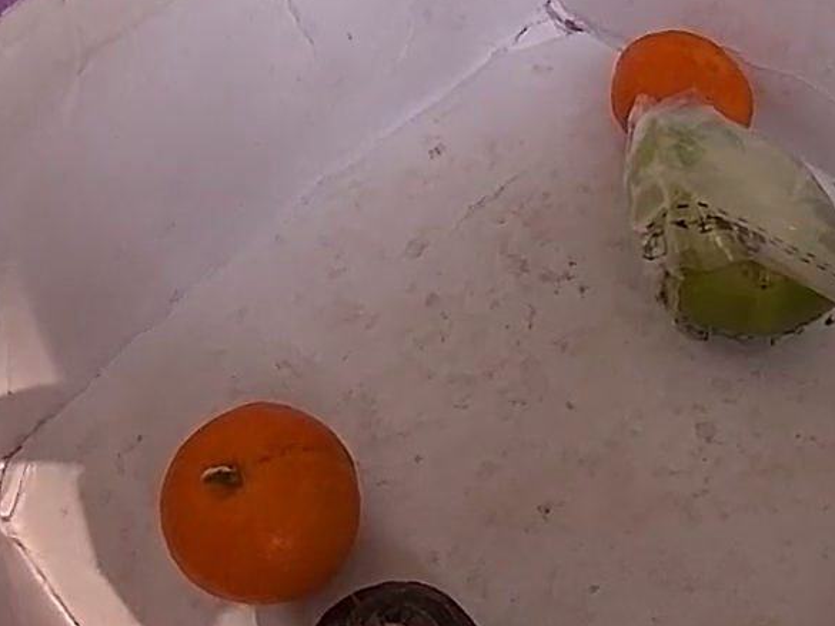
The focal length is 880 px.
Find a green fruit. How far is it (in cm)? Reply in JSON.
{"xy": [737, 295], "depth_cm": 19.0}
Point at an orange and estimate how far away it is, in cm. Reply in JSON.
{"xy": [261, 495], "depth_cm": 17.2}
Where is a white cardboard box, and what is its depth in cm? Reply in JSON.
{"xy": [261, 121], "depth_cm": 22.6}
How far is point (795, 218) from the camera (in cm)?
19.6
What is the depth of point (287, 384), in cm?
22.3
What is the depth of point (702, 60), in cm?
22.3
